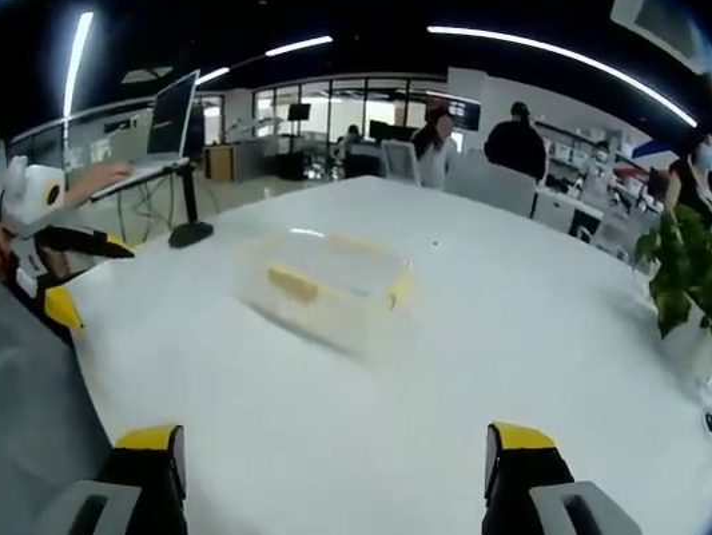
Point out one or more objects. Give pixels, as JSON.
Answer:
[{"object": "container", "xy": [329, 284]}]

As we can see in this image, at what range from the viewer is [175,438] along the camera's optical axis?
0.07 meters

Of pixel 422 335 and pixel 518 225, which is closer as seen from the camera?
pixel 422 335

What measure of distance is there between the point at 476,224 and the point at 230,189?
162.97 inches

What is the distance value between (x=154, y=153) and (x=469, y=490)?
3.357ft

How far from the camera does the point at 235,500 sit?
13.3 cm

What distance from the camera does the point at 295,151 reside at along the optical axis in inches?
188.68

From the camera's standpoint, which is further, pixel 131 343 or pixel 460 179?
pixel 460 179

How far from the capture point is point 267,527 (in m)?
0.12

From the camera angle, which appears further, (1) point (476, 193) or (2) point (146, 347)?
(1) point (476, 193)

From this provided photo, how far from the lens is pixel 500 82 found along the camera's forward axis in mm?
3863

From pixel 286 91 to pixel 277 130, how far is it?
1078mm

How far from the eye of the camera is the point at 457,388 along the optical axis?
0.809ft

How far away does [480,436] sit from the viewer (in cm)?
19.7

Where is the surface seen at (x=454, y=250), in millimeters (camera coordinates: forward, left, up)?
(552, -201, 36)

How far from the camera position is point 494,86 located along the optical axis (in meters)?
3.95

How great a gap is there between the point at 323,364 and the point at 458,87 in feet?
18.81

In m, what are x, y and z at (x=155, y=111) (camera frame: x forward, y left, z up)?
(0.661, 0.644, 0.546)
